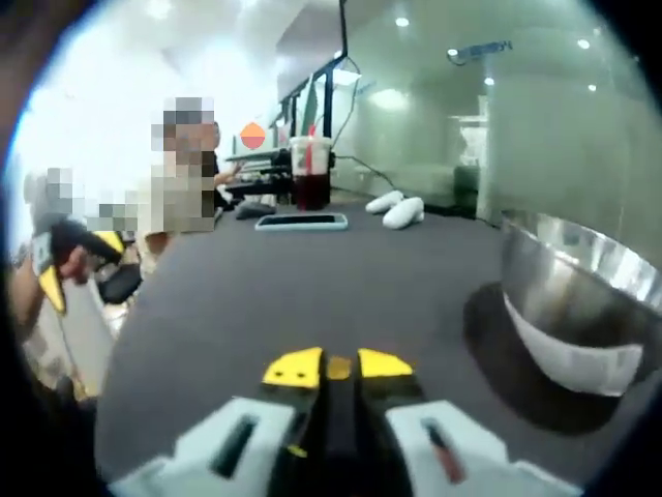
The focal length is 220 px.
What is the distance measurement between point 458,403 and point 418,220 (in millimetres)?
392

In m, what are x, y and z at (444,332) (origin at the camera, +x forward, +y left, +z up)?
(0.139, -0.077, -0.060)

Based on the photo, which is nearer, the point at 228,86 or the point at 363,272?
the point at 363,272

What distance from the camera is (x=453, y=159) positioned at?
1.865 feet

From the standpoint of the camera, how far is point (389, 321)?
15.5 centimetres

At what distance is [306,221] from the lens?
0.40 m

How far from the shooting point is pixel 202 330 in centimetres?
13.3

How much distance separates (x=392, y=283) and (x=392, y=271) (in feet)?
0.08

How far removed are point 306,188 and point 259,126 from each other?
2.64m

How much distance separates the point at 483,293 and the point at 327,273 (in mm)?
165

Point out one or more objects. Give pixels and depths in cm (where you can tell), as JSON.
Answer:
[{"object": "bowl", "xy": [578, 300]}, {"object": "small yellow candy", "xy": [338, 369], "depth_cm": 11.2}]

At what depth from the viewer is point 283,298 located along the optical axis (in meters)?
0.18

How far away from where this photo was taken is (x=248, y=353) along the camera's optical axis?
0.394ft

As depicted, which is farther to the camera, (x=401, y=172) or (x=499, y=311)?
(x=401, y=172)

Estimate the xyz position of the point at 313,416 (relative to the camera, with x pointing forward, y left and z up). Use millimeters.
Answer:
(54, 8, -52)

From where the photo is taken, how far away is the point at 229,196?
154.1cm

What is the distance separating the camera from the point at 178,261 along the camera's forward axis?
242mm

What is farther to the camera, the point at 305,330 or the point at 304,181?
the point at 304,181
